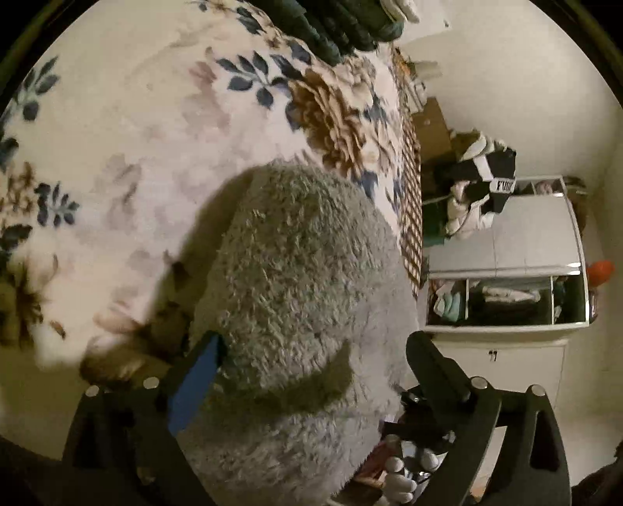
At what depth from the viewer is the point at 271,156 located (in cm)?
19.4

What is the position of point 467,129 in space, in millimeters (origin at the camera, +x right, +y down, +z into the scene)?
(1504, -1305, 1687)

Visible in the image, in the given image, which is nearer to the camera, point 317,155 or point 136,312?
point 136,312

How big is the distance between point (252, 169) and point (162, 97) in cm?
9.8

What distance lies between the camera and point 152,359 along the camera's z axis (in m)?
0.14

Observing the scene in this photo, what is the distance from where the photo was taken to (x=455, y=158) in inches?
61.81

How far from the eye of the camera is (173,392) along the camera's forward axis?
6.3 centimetres

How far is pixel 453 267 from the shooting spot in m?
2.29

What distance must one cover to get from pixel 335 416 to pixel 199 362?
0.236 ft

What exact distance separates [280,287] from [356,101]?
347mm

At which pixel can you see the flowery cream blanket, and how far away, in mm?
(129, 156), 110 mm

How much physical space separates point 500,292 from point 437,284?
2.513 feet

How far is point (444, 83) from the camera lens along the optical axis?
51.27 inches

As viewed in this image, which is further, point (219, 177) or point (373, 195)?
point (373, 195)

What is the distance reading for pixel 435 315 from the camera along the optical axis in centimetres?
234.3

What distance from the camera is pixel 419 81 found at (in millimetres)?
1322

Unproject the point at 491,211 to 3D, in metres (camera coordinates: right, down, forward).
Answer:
(1.392, -0.399, 1.445)

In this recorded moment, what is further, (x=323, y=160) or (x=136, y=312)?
(x=323, y=160)
